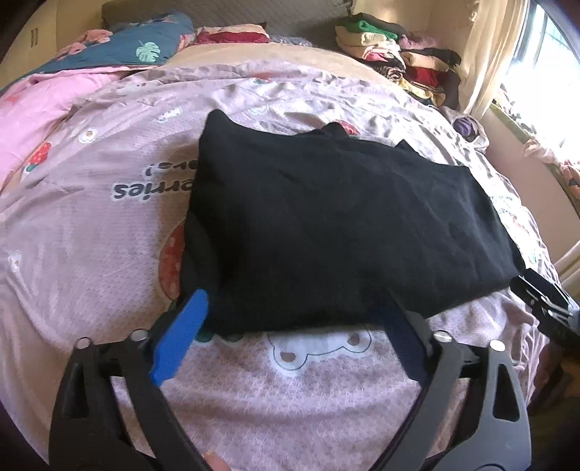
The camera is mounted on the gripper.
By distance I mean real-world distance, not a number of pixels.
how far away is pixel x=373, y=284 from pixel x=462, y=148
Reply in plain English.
Pixel x=462, y=148 and pixel x=373, y=284 sit about 598 mm from each other.
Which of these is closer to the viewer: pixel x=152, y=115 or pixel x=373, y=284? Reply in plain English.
Measured from the camera, the closer of pixel x=152, y=115 and pixel x=373, y=284 is pixel x=373, y=284.
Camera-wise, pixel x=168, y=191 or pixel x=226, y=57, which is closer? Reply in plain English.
Out of pixel x=168, y=191 and pixel x=226, y=57, closest to the camera is pixel x=168, y=191.
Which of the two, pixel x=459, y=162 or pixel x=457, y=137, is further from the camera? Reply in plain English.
Of pixel x=459, y=162 and pixel x=457, y=137, the camera is farther from pixel x=457, y=137.
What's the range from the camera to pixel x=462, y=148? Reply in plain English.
Pixel x=462, y=148 has a depth from the camera of 456 mm.
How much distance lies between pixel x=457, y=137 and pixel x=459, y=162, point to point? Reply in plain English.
The actual distance between pixel x=457, y=137 and pixel x=459, y=162 is close to 239 mm.
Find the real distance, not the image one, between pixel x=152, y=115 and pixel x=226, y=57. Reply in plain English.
Going straight from pixel x=152, y=115 to pixel x=226, y=57 covers 662 mm.
